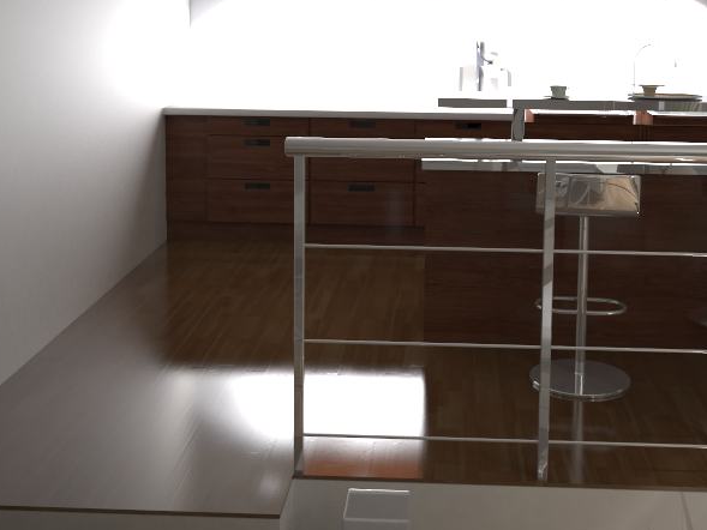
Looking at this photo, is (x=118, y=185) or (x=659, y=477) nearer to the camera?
(x=659, y=477)

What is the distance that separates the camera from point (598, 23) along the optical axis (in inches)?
252

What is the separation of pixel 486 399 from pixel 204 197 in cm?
284

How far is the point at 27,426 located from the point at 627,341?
240 centimetres

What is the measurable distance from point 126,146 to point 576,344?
2626 millimetres

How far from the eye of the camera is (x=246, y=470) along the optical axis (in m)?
3.43

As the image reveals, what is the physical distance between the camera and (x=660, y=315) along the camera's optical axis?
176 inches

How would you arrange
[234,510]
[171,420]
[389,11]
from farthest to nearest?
[389,11]
[171,420]
[234,510]

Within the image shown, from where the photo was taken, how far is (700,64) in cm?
642

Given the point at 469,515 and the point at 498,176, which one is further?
the point at 498,176

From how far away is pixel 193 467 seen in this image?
136 inches

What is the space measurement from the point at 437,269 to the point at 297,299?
53.2 inches

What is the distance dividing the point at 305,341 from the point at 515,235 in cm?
145

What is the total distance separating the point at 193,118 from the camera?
6181 millimetres

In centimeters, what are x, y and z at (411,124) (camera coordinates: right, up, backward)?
(33, 82, -605)

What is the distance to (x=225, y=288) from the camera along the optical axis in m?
5.39

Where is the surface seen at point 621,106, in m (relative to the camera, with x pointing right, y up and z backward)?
(1.07, 0.63, -4.10)

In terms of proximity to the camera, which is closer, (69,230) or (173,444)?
(173,444)

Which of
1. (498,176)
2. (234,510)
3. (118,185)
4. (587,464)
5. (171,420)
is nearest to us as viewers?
(234,510)

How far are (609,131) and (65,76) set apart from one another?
3.07m

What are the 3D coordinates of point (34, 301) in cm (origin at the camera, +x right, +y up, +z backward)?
(-129, -14, -441)

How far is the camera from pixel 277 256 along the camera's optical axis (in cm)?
602

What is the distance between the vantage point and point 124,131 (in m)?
5.44
